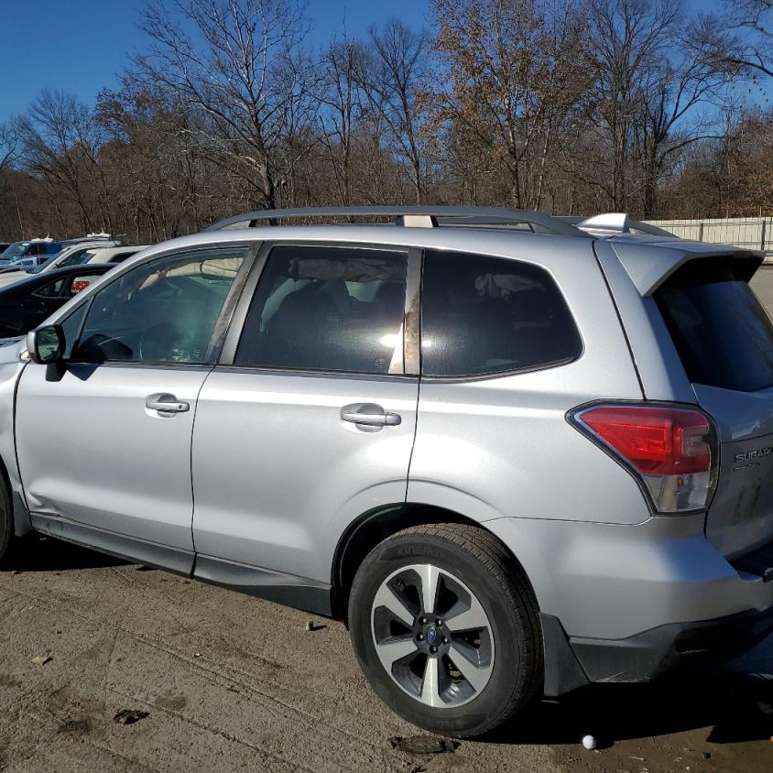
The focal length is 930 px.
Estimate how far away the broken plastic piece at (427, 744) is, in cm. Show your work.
Opposite edges: (389, 743), (458, 743)
Real size ≈ 25.5 cm
Size in the image = 458 - 389 = 69 px
Distance from the camera = focal length · real size / size in the image = 930 · 25.5 / 69 = 343.7 cm
